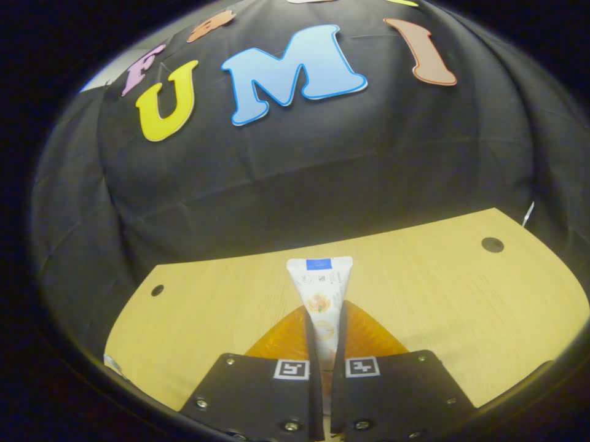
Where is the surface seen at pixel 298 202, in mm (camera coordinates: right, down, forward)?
(8, -54, 505)

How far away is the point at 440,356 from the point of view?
0.132 m

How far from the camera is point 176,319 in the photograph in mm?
332

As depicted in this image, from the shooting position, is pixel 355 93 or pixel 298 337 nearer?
pixel 298 337

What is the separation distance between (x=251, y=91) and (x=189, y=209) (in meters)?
0.438

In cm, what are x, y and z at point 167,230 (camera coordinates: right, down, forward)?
(-49.2, 3.6, 64.2)

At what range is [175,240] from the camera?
2.155ft

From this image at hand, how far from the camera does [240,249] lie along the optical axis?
61.8 cm

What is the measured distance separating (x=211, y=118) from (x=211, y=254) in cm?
50.4

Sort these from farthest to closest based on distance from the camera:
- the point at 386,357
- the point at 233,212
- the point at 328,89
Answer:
the point at 233,212 > the point at 328,89 > the point at 386,357

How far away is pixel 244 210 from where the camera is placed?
547 mm

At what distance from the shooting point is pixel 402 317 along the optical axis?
0.718ft

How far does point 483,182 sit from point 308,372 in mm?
670

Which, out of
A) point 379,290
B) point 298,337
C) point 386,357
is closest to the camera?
point 386,357

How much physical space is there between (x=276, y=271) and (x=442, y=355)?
361mm

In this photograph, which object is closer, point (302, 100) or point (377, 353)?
point (377, 353)

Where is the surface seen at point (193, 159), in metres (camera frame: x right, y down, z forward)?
(-0.304, -0.204, 0.504)

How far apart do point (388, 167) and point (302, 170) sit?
21.1 centimetres

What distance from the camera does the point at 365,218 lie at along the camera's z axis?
49.2 cm

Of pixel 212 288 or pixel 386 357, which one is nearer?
pixel 386 357

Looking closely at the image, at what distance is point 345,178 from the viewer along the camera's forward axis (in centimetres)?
45.5

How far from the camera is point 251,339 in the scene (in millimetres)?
259

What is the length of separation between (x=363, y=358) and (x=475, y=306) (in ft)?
0.873
